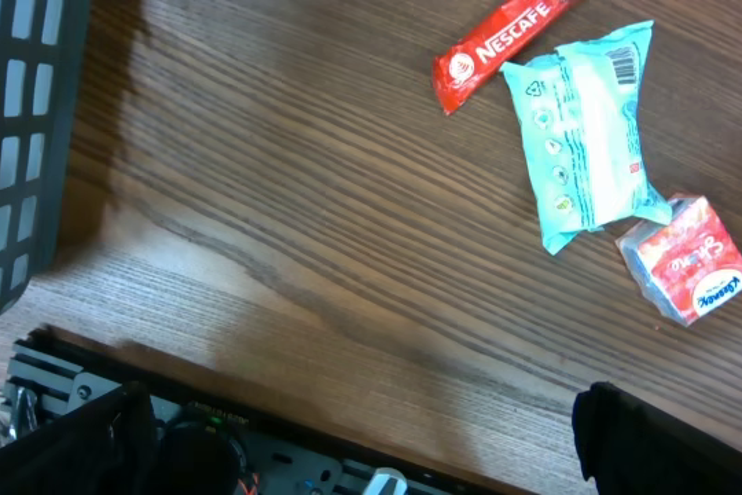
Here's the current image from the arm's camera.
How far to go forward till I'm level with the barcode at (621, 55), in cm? around 19.7 cm
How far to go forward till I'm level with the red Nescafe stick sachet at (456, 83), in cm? around 21.8 cm
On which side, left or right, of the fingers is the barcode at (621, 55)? right
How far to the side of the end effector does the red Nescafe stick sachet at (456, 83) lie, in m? 0.053 m to the right
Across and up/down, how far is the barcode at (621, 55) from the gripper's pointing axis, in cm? 13.9 cm to the right, 6.0 cm up
